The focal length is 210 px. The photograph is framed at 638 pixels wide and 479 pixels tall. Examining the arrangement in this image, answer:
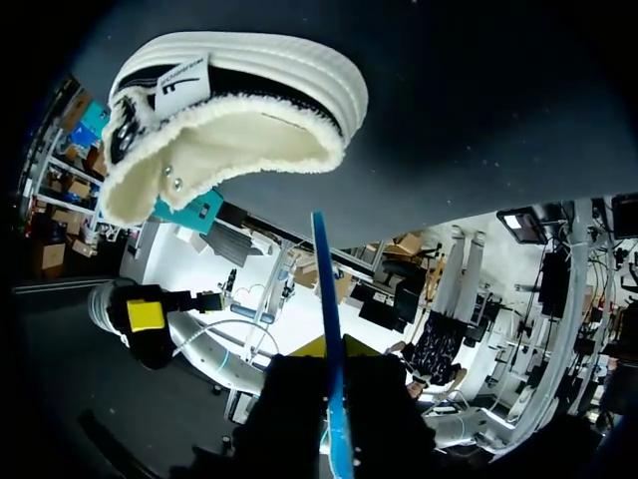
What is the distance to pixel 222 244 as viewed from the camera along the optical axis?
308.0cm

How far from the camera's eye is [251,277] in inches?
128.05

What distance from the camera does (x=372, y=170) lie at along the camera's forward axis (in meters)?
0.18

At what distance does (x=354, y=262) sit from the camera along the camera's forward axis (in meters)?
1.41

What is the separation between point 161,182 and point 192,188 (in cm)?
3.3

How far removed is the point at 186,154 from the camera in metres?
0.12

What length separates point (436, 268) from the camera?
8.515 feet

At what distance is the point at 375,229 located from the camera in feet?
1.13

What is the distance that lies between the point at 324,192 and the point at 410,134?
17.7cm

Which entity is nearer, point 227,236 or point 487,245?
point 487,245

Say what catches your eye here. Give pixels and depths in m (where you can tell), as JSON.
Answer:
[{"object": "shoe", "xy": [230, 111], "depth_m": 0.072}, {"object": "insole", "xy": [328, 300]}]

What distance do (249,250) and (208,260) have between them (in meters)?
0.87

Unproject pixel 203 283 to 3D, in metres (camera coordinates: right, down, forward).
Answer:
(-2.261, 0.505, 3.188)

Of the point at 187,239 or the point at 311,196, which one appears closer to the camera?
the point at 311,196

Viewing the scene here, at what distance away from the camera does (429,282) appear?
8.684 ft

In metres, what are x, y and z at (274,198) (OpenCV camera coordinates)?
(-0.118, -0.118, 0.411)

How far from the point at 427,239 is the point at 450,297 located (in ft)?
2.85

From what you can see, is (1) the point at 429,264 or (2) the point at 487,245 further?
(1) the point at 429,264
